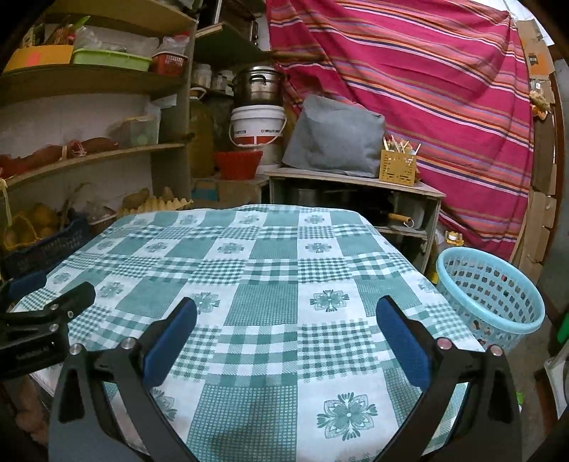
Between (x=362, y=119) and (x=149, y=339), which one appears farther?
(x=362, y=119)

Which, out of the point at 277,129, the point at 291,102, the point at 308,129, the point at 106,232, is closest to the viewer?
the point at 106,232

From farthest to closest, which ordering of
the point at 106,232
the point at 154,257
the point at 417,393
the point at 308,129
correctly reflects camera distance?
the point at 308,129, the point at 106,232, the point at 154,257, the point at 417,393

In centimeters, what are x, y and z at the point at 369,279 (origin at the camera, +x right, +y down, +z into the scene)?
(12.3, 6.7, 30.0)

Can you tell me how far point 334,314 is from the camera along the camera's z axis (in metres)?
0.235

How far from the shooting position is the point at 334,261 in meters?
0.354

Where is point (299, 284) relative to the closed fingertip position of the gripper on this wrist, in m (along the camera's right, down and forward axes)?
(0.019, 0.033, 0.165)

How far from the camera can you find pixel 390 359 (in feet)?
0.552

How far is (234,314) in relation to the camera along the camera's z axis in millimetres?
235

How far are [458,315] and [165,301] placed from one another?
0.396 metres

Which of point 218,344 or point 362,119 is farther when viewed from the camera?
point 362,119

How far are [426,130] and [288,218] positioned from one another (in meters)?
0.988

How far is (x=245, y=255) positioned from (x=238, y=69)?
1367 mm

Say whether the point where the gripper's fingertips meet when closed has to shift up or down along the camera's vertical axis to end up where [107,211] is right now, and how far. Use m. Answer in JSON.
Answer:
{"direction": "up", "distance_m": 0.115}

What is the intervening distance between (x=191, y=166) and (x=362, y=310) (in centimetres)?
96.2

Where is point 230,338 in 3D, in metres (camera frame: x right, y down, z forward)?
(-0.056, 0.108, 0.202)

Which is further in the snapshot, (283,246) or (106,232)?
(106,232)

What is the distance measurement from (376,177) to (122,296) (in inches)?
37.49

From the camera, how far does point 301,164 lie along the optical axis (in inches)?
42.01

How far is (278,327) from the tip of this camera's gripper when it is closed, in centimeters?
10.9

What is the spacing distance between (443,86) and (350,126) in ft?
2.431

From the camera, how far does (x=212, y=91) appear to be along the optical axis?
0.984 metres

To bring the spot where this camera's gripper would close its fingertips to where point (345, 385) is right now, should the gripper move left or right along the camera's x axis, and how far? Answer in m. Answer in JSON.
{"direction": "right", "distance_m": 0.050}

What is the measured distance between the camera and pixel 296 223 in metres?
0.522

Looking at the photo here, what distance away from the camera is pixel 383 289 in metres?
0.274

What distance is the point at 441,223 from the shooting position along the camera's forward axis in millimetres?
1115

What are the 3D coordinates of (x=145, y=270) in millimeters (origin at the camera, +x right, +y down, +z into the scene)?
(-233, 62, 308)
